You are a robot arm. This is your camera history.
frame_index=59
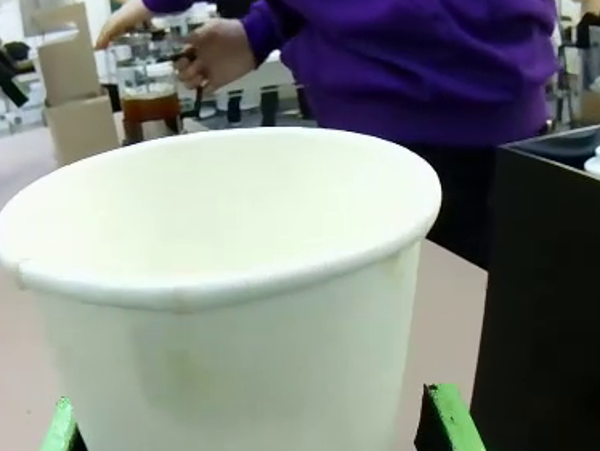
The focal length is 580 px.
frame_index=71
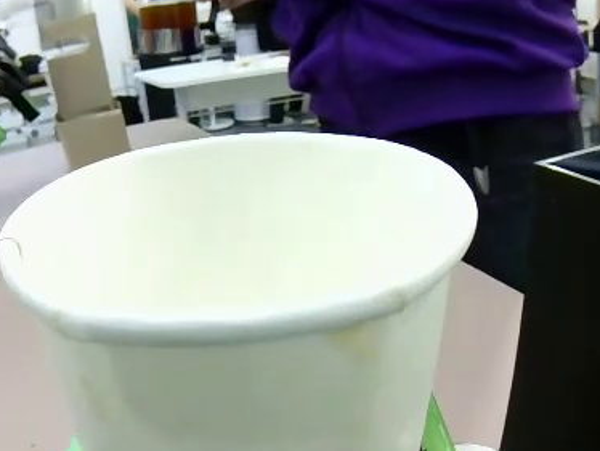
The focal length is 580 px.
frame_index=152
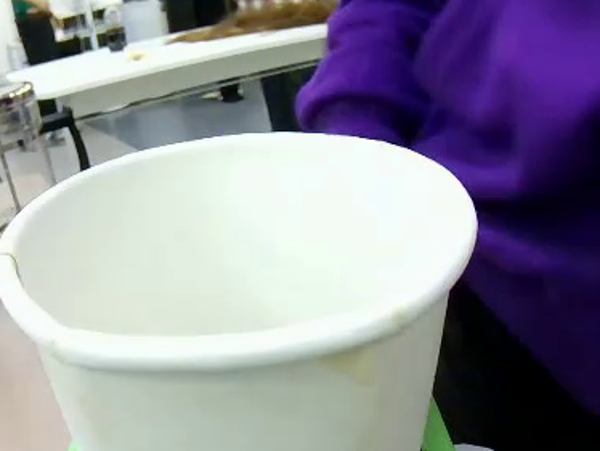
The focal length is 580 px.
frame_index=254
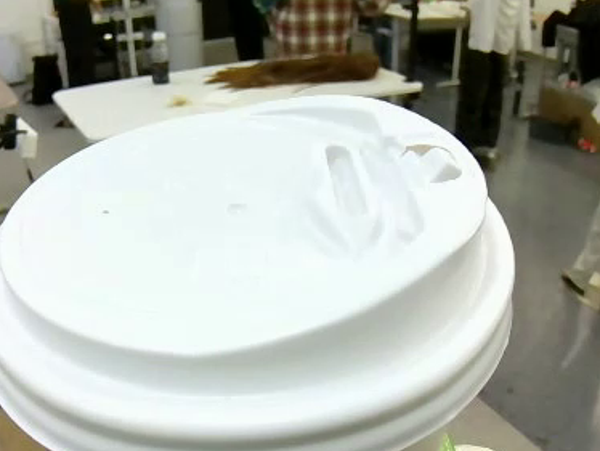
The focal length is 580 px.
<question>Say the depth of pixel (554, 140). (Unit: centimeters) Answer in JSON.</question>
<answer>{"result_cm": 425.0}</answer>
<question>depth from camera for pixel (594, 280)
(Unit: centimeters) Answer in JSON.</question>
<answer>{"result_cm": 246.6}</answer>
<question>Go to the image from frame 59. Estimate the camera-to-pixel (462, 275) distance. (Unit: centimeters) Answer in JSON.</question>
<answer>{"result_cm": 41.5}</answer>
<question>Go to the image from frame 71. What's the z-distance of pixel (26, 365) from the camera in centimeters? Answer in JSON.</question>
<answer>{"result_cm": 34.4}</answer>
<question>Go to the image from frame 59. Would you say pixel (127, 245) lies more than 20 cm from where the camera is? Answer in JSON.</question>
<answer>{"result": false}</answer>
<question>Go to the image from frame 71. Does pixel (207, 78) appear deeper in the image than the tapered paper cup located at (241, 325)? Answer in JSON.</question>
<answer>{"result": true}</answer>
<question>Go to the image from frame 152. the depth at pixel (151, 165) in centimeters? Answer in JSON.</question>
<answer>{"result_cm": 13.2}</answer>
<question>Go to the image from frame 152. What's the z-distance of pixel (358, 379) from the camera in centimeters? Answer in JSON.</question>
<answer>{"result_cm": 7.4}</answer>
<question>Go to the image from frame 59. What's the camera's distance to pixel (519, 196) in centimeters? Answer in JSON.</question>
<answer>{"result_cm": 20.1}</answer>
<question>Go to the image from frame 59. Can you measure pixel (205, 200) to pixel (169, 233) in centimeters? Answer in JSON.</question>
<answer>{"result_cm": 1.2}</answer>
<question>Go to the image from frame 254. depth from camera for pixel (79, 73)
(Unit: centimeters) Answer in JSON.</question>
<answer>{"result_cm": 428.5}</answer>
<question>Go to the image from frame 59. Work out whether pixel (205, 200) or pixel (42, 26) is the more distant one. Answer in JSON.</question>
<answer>{"result": "pixel (42, 26)"}</answer>
